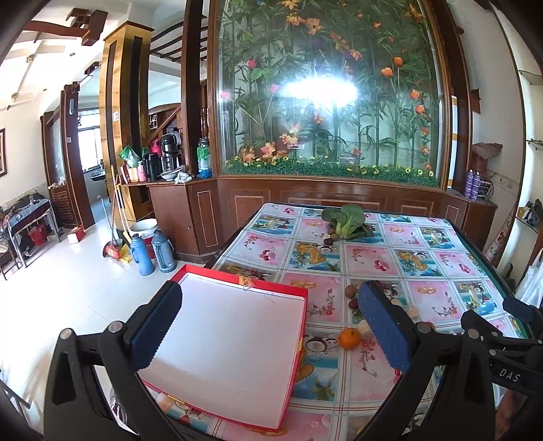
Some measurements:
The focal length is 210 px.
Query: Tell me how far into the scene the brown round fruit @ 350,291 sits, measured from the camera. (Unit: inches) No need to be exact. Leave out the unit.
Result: 14
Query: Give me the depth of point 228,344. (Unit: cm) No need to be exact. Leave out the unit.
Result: 27
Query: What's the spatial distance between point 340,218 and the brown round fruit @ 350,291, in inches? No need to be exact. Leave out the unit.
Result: 10
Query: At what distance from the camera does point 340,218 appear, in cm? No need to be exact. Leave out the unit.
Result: 55
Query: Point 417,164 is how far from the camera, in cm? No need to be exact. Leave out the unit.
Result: 120
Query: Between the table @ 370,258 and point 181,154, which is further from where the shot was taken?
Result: point 181,154
